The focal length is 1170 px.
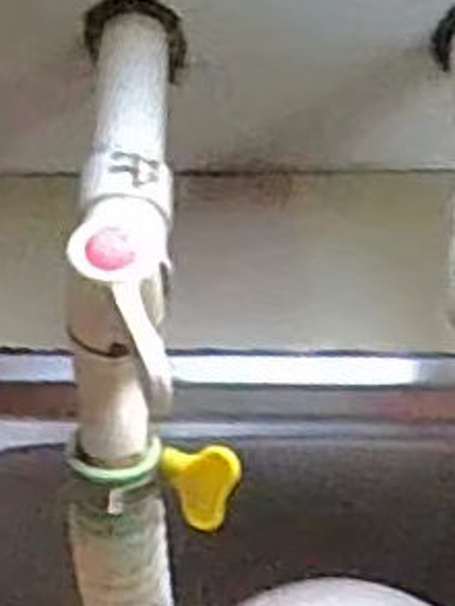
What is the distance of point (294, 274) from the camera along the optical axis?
47.7cm

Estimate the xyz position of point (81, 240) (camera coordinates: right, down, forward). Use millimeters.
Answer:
(-39, -16, 307)

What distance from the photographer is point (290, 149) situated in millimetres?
492

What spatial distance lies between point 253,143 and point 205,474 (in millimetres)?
196

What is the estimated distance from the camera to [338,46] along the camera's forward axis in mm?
483

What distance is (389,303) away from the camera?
1.522ft

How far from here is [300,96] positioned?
48.9 centimetres

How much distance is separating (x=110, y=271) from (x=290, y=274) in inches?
7.29

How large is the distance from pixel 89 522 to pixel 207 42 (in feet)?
0.75

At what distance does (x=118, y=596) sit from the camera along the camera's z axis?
35.5 centimetres

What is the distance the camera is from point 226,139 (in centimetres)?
49.4

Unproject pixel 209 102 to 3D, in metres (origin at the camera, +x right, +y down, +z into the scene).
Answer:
(-0.008, -0.083, 0.492)

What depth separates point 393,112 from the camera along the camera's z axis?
480 mm

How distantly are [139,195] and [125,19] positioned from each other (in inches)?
3.42

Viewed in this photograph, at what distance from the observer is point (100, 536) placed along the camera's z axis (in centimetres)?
33.9

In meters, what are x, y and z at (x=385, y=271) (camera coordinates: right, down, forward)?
(0.062, -0.012, 0.469)
